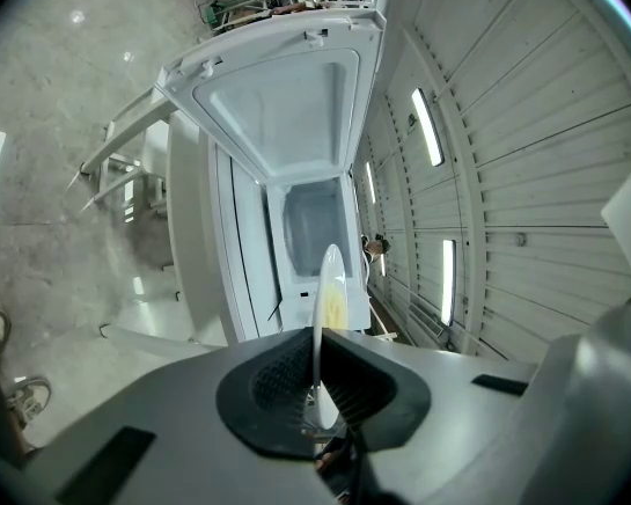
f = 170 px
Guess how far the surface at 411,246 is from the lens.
Roughly 343.0 centimeters.
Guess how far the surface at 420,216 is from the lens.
Roughly 299.4 centimeters.
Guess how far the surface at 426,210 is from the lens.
Roughly 277.0 centimeters.
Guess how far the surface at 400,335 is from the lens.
Roughly 353.9 centimeters.
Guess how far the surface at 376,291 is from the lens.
Roughly 459.7 centimeters.
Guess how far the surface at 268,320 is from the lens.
Roughly 42.2 centimeters.
